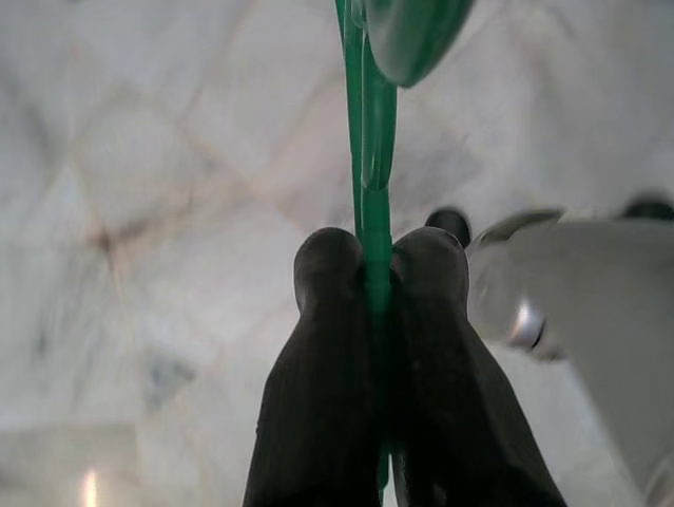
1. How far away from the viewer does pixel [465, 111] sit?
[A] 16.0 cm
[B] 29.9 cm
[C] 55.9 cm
[C] 55.9 cm
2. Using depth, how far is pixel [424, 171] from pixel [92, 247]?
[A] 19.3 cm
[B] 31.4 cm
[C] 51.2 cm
[C] 51.2 cm
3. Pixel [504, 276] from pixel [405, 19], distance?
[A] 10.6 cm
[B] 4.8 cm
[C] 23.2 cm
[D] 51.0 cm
[C] 23.2 cm
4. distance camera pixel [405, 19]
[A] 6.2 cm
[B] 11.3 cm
[A] 6.2 cm
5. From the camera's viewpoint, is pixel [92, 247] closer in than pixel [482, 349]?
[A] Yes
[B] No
[B] No
